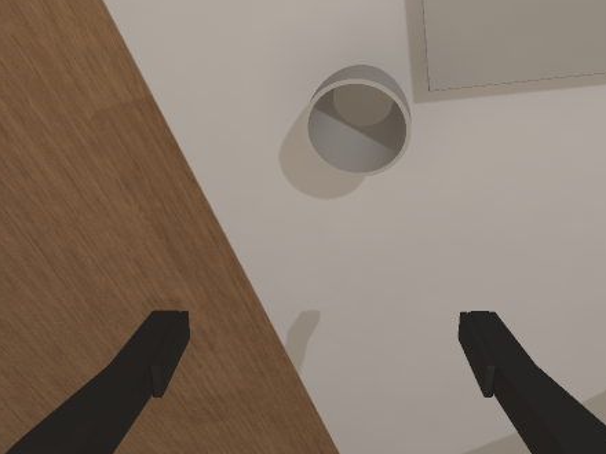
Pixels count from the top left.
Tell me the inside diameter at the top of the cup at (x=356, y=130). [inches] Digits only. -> 1.8
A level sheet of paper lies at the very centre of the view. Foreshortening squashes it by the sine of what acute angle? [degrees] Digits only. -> 51
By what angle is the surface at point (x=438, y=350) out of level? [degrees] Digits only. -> 0
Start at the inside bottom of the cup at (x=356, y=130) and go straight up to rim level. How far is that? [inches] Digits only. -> 1.5
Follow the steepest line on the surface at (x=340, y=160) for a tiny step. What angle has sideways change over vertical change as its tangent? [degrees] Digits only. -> 3
